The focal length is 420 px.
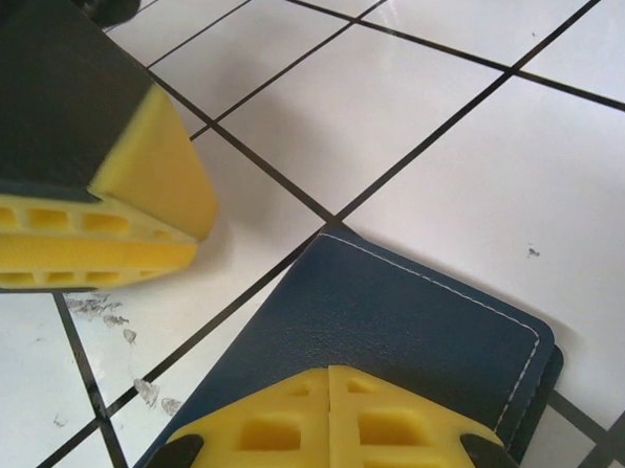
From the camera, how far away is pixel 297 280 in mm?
126

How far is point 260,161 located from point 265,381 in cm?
10.3

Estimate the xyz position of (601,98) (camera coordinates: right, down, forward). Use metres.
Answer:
(0.105, -0.049, 0.148)

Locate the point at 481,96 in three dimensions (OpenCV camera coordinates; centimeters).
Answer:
(6.9, -5.6, 16.7)

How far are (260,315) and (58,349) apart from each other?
0.088 meters

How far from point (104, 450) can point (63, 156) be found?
92 mm

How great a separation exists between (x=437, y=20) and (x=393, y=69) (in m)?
0.042

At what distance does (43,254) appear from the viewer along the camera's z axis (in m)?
0.121

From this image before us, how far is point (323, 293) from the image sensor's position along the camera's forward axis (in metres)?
0.120

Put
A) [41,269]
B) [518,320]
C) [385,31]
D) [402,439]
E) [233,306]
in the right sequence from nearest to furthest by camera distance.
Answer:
[402,439] → [518,320] → [41,269] → [233,306] → [385,31]

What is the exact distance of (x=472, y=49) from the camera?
7.31 inches

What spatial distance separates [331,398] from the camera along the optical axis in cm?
7.5

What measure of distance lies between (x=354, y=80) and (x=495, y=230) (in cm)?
10.7

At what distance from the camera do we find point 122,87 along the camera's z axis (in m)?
0.100

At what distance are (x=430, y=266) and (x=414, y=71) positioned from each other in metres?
0.104

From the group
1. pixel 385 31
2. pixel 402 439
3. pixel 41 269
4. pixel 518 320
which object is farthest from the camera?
pixel 385 31

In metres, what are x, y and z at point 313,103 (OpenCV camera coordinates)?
(0.000, -0.062, 0.198)

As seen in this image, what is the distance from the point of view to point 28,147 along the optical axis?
3.30 inches

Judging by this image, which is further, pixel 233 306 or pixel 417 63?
pixel 417 63

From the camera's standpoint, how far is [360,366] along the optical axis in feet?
0.340

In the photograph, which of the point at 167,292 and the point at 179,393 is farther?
the point at 167,292

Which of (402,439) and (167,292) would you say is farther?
(167,292)

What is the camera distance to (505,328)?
9.9 centimetres
